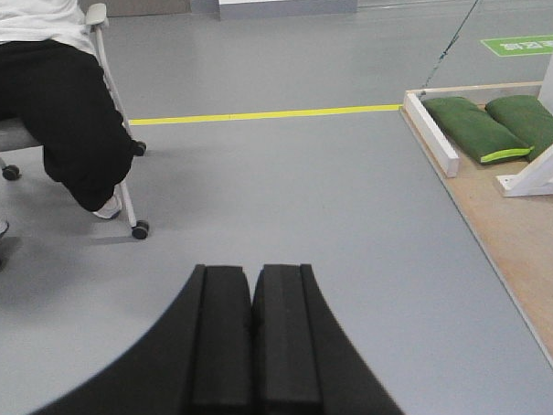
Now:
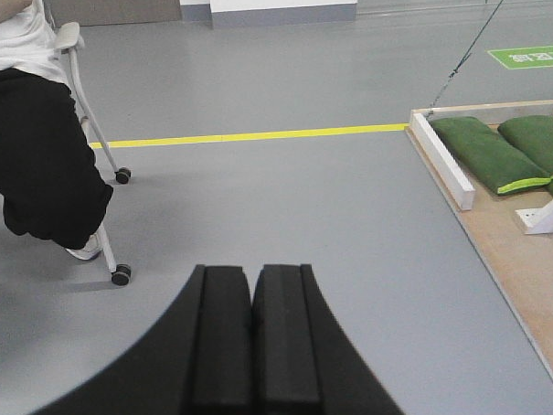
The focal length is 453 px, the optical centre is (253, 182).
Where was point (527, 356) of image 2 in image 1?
[499, 295]
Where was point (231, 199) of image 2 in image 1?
[238, 169]
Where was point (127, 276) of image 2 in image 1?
[146, 231]
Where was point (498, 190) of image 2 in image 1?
[481, 159]
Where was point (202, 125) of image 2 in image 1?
[211, 106]
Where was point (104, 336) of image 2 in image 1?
[127, 279]
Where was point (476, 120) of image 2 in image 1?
[464, 99]
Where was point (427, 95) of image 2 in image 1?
[422, 80]
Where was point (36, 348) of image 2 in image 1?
[66, 289]
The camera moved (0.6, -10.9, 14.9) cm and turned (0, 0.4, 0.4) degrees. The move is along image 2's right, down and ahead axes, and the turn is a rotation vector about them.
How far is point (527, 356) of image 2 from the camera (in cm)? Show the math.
In image 1: (499, 295)
Lens distortion: small
Corrected for the turn = (499, 295) rotated by (0, -0.4, -0.4) degrees = (496, 293)
Parallax in y = 293 − 356 = -63 px
Pixels from centre = 293 − 182 = 111 px
Depth = (focal length × move down − pixels from centre × move ahead) ÷ parallax = (453 × (-10.9) − 111 × 14.9) ÷ (-63) = (-4937.7 − 1653.9) ÷ (-63) = -6591.6 ÷ (-63) = 104.6 cm
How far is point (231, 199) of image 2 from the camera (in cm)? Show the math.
In image 1: (238, 169)
Lens distortion: small
Corrected for the turn = (238, 169) rotated by (0, -0.4, -0.4) degrees = (235, 169)
Parallax in y = 169 − 199 = -30 px
Pixels from centre = 169 − 182 = -13 px
Depth = (focal length × move down − pixels from centre × move ahead) ÷ parallax = (453 × (-10.9) − (-13) × 14.9) ÷ (-30) = (-4937.7 − (-193.7)) ÷ (-30) = -4744 ÷ (-30) = 158.1 cm
